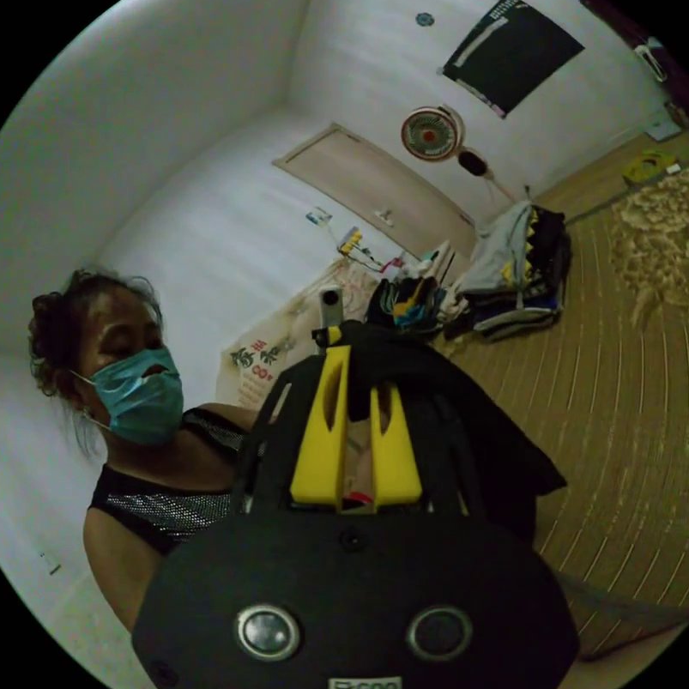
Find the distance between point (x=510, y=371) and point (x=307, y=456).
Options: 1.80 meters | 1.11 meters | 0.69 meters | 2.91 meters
0.69 meters
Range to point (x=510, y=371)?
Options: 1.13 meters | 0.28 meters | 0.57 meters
0.57 meters
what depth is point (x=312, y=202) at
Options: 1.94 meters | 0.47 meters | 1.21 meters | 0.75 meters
1.94 meters
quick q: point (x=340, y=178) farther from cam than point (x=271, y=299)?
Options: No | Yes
Yes
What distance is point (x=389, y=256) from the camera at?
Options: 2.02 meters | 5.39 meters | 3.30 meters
2.02 meters
